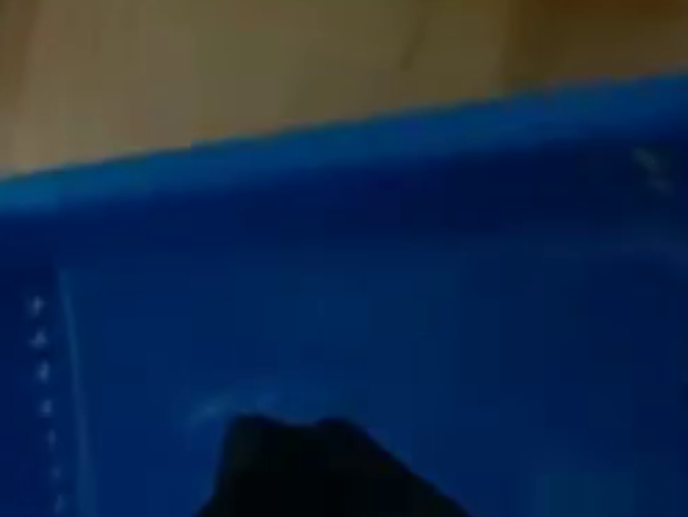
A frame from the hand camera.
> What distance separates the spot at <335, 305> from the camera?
17.9 cm
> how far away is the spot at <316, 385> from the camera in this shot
18.1 cm
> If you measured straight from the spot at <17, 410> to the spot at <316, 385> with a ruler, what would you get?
6.5 cm
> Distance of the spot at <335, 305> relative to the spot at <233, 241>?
2.4 cm
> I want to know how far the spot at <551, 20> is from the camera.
17.1 cm
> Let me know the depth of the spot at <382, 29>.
18.3 cm
